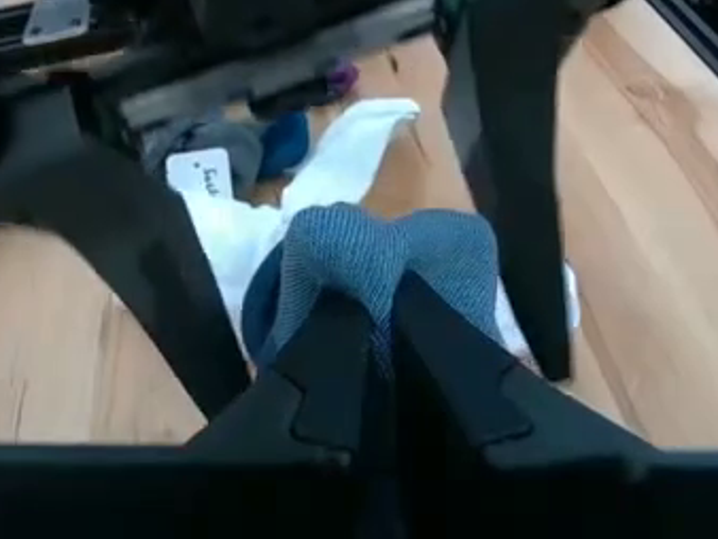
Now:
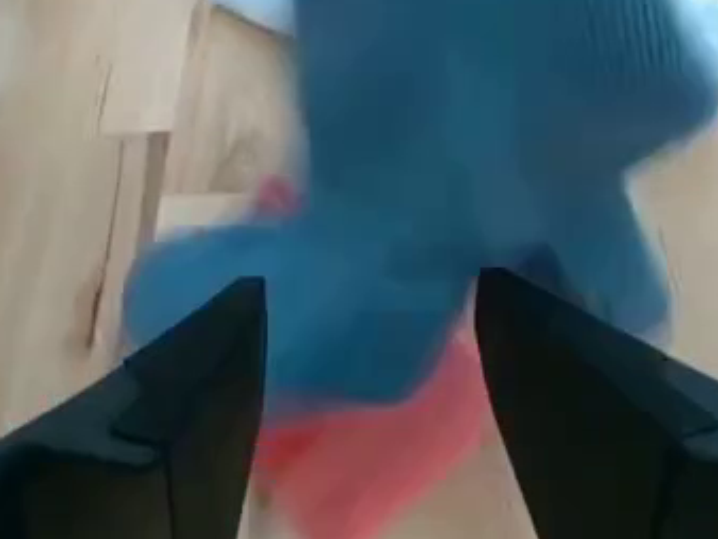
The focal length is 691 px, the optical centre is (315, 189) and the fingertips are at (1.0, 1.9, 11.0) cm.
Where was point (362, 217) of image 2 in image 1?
out of view
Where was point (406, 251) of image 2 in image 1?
out of view
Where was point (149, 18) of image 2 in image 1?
[61, 326]
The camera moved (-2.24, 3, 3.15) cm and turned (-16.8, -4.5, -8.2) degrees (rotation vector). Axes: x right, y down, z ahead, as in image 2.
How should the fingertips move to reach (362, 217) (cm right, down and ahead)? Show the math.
In image 1: out of view, so can't triangulate
Depth by eye ≈ 11.4 cm
Right of the camera = (x − centre x) × depth / focal length = (362 − 315) × 11.4 / 691 = 0.8 cm
Down from the camera = (y − centre y) × depth / focal length = (217 − 189) × 11.4 / 691 = 0.5 cm
From the fingertips = (right, down, depth) − fingertips = (0.8, 0.5, 11.4) − (1.0, 1.9, 11.0) = (-0.2, -1.4, 0.4) cm
Would the fingertips close on that exact spot? maybe
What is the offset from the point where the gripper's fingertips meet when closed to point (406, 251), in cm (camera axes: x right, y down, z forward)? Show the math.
In image 1: out of view, so can't triangulate
Depth by eye ≈ 11.3 cm
Right of the camera = (x − centre x) × depth / focal length = (406 − 315) × 11.3 / 691 = 1.5 cm
Down from the camera = (y − centre y) × depth / focal length = (251 − 189) × 11.3 / 691 = 1.0 cm
From the fingertips = (right, down, depth) − fingertips = (1.5, 1.0, 11.3) − (1.0, 1.9, 11.0) = (0.5, -0.9, 0.3) cm
Would the fingertips close on that exact spot? maybe
